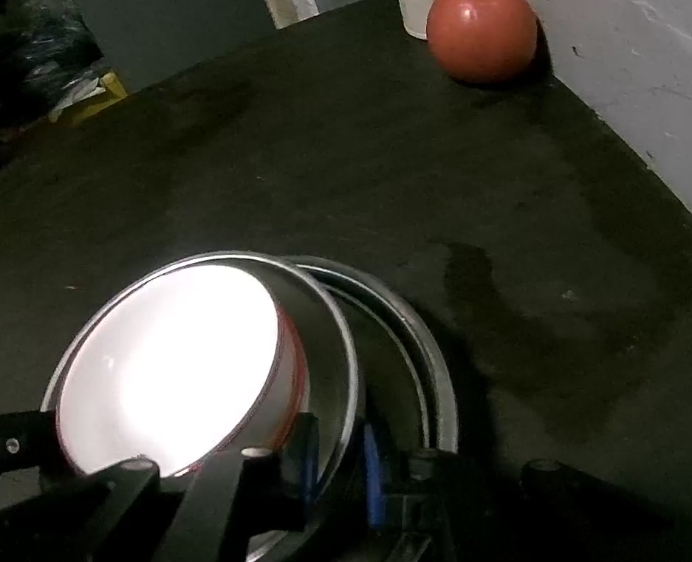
**Question:** Given 0.1 m, is point [540, 383] nearer the camera than that?
[1] No
[2] Yes
**Answer:** 1

**Question:** Verify: point [259, 89] has smaller depth from the camera than point [615, 34].
[1] Yes
[2] No
**Answer:** 2

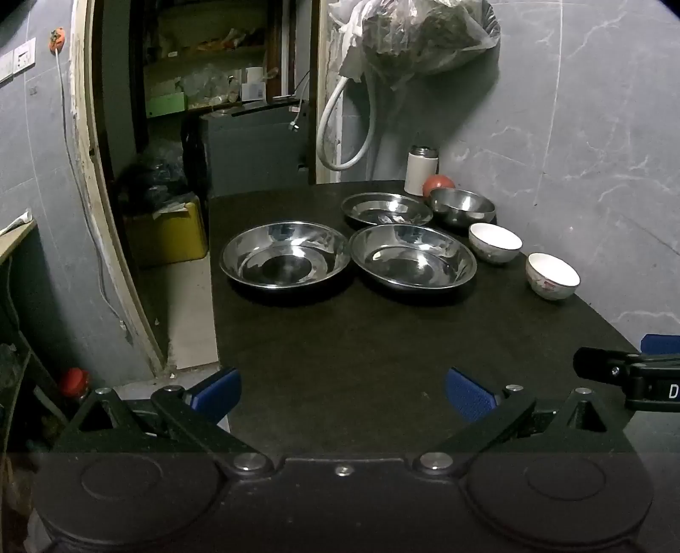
**Question:** Given 1 m, is point [197, 90] nearer the camera than that?
[1] No
[2] Yes
**Answer:** 1

**Question:** Verify: point [191, 90] has smaller depth from the camera than point [298, 91].
[1] No
[2] Yes
**Answer:** 1

